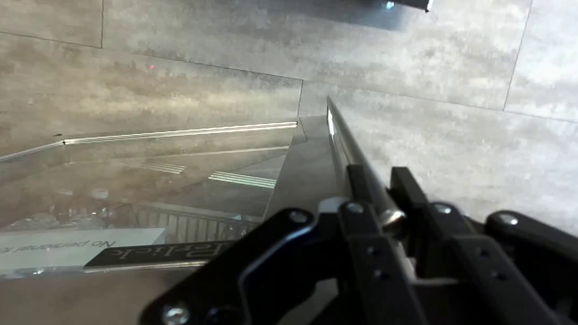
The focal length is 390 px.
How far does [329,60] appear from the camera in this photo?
873 mm

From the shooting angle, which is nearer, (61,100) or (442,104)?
(442,104)

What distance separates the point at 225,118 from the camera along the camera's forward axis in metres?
0.921

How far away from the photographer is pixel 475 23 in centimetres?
83.0

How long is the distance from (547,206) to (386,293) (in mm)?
1018

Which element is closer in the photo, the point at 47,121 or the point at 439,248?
the point at 439,248

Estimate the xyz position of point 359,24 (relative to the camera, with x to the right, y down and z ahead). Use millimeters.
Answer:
(154, -301, 850)

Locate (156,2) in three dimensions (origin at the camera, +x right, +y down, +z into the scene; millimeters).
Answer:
(-291, -350, 870)

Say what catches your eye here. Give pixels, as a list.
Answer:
- bar (347, 138)

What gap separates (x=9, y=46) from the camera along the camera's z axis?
917mm

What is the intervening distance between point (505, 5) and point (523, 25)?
0.060m

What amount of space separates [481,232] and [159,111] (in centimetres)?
89.7

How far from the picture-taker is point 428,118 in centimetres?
88.6

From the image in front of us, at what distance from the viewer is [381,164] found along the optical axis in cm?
91.9

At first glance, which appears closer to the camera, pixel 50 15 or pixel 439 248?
pixel 439 248

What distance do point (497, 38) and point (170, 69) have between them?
0.726 meters

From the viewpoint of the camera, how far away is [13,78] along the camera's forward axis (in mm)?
934

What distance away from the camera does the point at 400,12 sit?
83.7 cm
